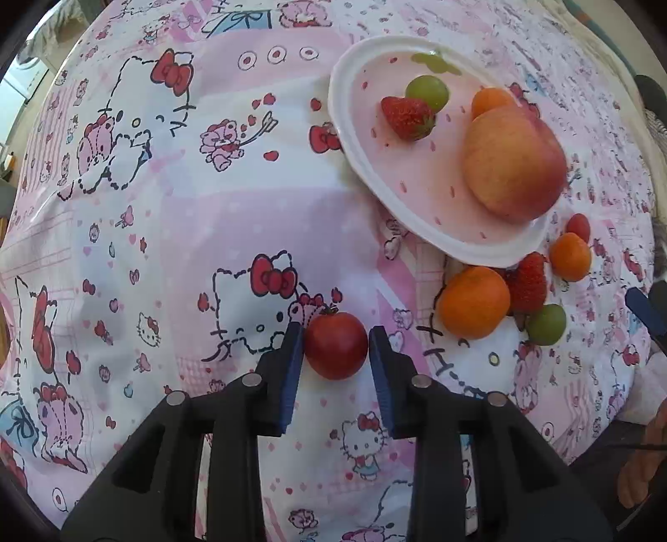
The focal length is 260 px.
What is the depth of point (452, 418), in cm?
5.9
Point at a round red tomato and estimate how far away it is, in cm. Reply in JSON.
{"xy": [336, 352], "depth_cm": 11.0}
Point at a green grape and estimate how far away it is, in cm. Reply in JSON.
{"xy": [427, 92], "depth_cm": 14.2}
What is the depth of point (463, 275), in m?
0.13
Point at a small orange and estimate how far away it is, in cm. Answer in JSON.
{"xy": [490, 100], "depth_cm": 14.1}
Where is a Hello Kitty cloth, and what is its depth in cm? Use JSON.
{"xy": [188, 234], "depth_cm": 10.9}
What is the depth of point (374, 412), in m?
0.12
